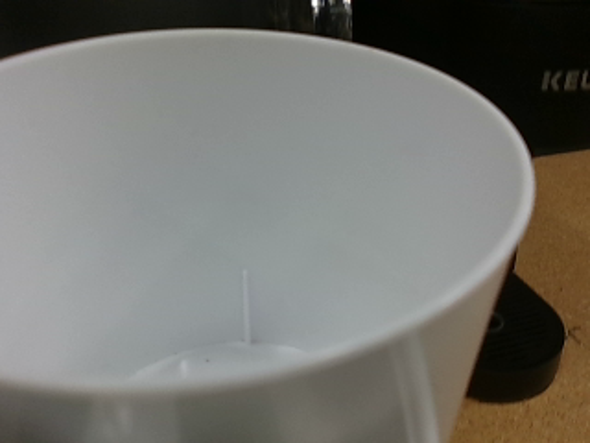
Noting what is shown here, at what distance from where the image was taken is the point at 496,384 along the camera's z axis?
1.356 ft

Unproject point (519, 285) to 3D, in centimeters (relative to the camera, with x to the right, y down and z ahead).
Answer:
(18.7, 5.6, 49.6)

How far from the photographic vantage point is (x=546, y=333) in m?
0.44

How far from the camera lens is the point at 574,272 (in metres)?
0.56

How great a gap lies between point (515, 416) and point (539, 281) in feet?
0.59

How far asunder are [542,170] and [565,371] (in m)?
0.39

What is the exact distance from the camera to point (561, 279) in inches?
21.81

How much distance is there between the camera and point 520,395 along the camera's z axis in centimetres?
41.9

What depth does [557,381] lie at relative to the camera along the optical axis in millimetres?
441

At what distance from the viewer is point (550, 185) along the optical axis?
72.9 cm

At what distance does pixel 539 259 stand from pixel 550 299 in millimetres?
68

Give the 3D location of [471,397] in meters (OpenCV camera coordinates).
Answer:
(0.125, 0.133, 0.427)

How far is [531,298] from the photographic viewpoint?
480 mm

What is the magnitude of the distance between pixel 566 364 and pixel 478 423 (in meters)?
0.10

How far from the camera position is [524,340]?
0.44 metres

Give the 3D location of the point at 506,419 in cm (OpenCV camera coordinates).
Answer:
(14.6, 14.3, 41.1)
